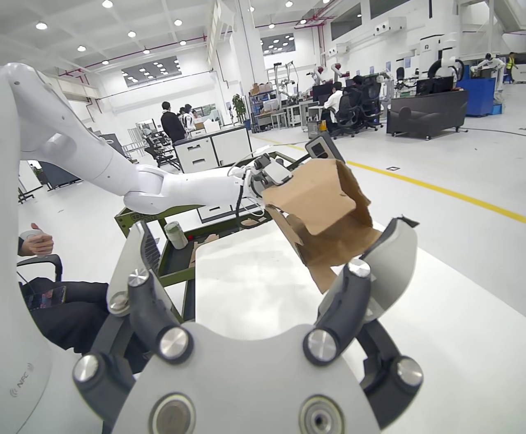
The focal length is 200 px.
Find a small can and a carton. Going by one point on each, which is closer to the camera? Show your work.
Small can: at (176, 234), depth ~ 101.0 cm
Carton: at (324, 214), depth ~ 15.4 cm
Comparison: 15.4 < 101.0
Closer: carton
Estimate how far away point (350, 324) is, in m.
0.065
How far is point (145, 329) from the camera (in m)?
0.064
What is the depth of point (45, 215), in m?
3.237
